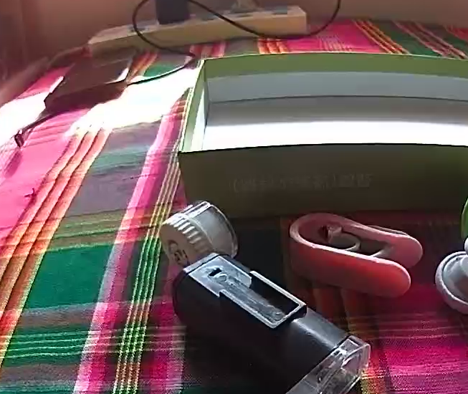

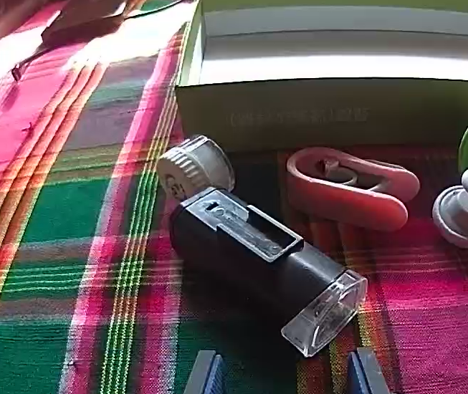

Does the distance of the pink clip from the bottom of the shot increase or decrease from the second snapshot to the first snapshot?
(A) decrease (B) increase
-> A
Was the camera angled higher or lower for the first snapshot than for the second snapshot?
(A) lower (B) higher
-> B
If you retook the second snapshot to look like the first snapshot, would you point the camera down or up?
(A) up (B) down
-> A
